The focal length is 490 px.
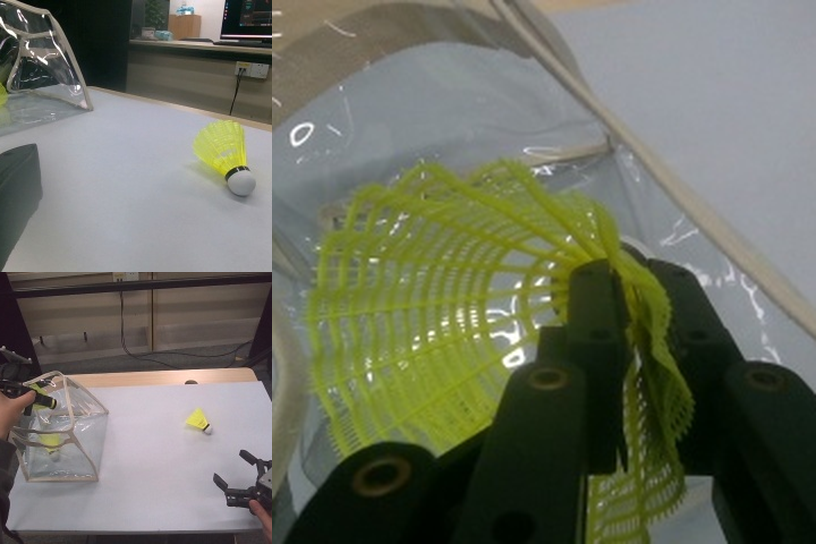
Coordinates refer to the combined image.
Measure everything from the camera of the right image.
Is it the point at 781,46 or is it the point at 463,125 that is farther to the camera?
the point at 781,46

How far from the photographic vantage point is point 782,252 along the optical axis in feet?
1.15

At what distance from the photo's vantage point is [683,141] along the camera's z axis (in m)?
0.37

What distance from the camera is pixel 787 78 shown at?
395 millimetres

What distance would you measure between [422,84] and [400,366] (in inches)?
9.94

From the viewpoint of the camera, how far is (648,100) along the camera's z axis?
0.38m

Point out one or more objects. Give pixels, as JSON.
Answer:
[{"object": "yellow plastic mesh shuttlecock", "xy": [440, 327]}]

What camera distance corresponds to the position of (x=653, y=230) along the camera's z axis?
34.7 cm

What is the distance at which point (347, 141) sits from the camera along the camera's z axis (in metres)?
0.33

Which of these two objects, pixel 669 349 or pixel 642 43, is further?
pixel 642 43

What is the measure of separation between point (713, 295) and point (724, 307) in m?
0.01

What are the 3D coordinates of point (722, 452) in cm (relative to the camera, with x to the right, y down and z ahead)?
(2.7, 2.7, 7.2)

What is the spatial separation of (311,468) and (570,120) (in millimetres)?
274

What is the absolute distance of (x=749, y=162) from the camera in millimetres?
370

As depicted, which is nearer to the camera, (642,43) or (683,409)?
(683,409)

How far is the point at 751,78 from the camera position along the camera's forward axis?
15.41 inches

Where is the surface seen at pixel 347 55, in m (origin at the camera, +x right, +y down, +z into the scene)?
(-0.094, -0.105, 0.244)
